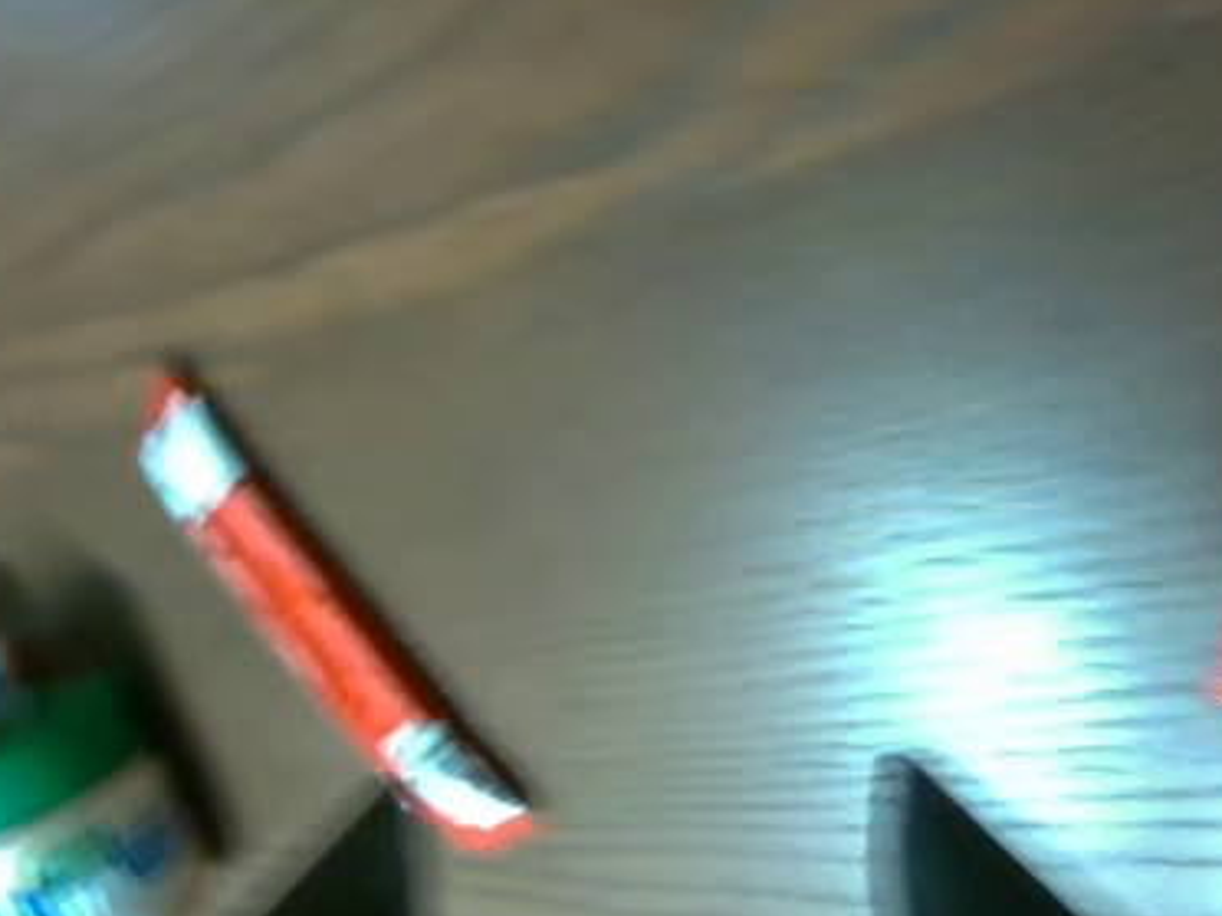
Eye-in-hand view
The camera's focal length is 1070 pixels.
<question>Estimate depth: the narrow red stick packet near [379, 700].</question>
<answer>0.283 m</answer>
